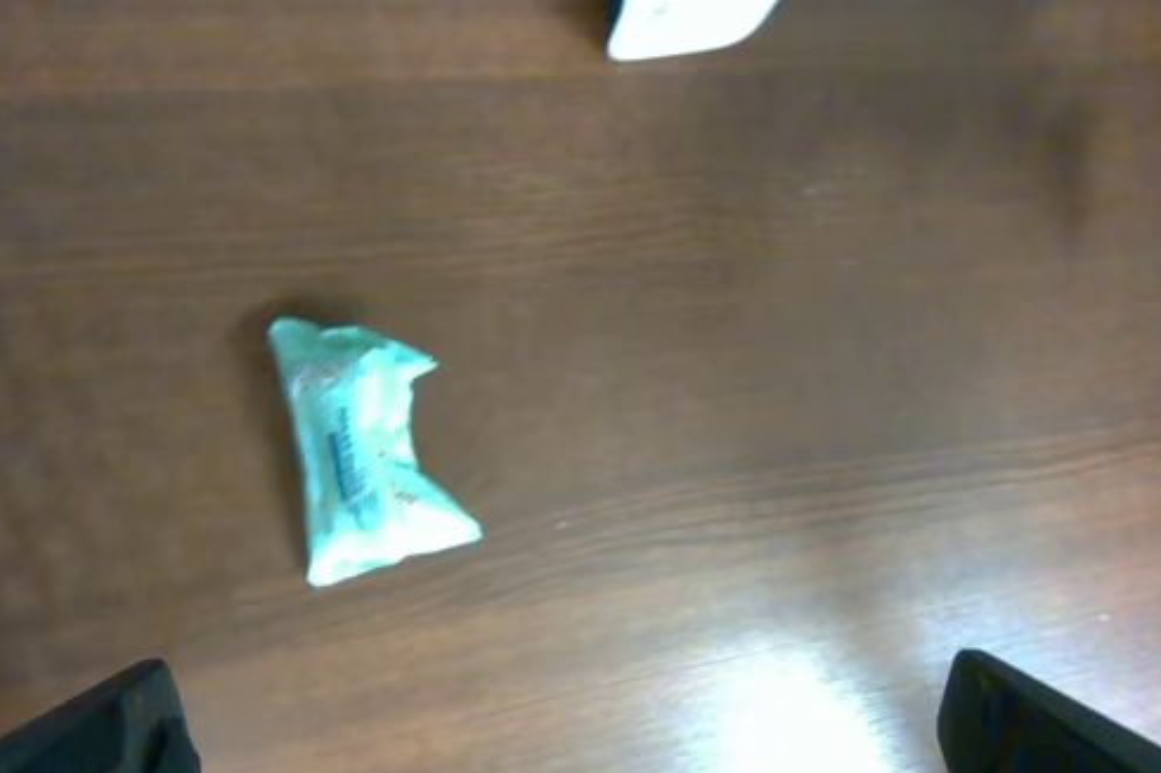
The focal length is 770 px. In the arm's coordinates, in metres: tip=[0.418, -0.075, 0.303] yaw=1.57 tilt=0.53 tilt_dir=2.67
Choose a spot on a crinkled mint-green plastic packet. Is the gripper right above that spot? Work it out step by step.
Crinkled mint-green plastic packet: at (384, 518)
Where the gripper would land: (416, 504)
Offset right in the picture ≈ -0.015 m
Offset up in the picture ≈ -0.007 m
Picture right, in the arm's axes = (cos(yaw), sin(yaw)) = (cos(1.57), sin(1.57)) = (0.001, 1.000)
Picture up, in the arm's axes = (-sin(yaw), cos(yaw)) = (-1.000, 0.001)
Move = offset right · picture right + offset up · picture up = -0.015 · (0.001, 1.000) + (-0.007) · (-1.000, 0.001) = (0.007, -0.015) m
Goal = tip + move = (0.418, -0.075) + (0.007, -0.015) = (0.425, -0.090) m
Distance to move = √(0.007² + (-0.015)²) = 0.017 m
Lined up (within 0.02 m)? 0.017 < 0.02, so yes
